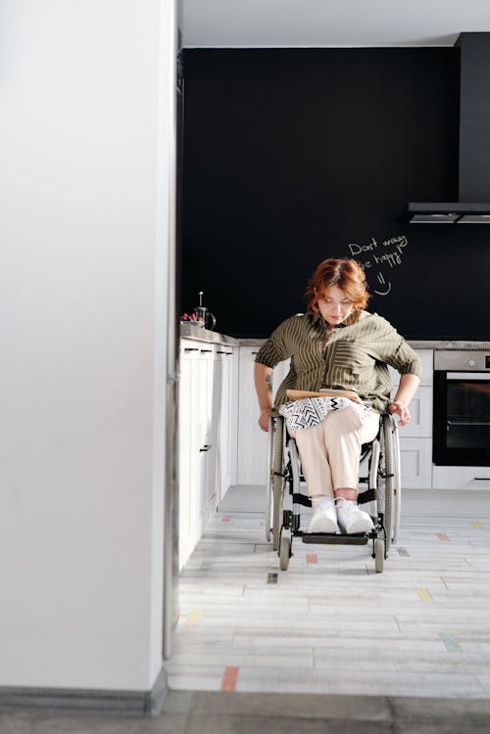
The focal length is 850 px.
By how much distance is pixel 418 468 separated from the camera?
15.4 feet

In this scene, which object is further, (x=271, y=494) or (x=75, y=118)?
(x=271, y=494)

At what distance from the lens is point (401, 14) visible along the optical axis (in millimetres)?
4828

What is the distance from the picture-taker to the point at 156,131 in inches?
67.9

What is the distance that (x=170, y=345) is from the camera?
189cm

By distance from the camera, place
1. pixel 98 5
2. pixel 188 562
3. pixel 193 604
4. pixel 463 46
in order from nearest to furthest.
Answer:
pixel 98 5
pixel 193 604
pixel 188 562
pixel 463 46

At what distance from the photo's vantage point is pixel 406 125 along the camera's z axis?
532 cm

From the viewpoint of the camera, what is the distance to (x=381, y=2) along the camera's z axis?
470 cm

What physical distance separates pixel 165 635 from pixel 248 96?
4.18 metres

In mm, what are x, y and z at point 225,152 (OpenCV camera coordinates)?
(-121, -1365, 5391)

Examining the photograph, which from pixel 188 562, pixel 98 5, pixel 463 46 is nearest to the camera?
pixel 98 5

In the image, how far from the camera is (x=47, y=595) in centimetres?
176

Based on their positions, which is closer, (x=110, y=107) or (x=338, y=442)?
(x=110, y=107)

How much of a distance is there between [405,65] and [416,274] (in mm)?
1314

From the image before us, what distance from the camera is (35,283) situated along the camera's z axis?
5.74 ft

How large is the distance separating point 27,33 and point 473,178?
381cm

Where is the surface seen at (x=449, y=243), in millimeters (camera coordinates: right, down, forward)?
(1266, -768, 5262)

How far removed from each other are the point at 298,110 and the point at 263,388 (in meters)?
2.63

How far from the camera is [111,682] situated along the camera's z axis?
5.72ft

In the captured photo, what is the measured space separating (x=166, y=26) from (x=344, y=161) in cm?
368

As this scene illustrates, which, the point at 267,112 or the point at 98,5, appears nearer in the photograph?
the point at 98,5

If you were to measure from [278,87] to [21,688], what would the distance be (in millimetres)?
4396

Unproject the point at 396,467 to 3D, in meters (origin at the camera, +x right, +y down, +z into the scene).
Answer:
(0.56, 0.37, 3.14)
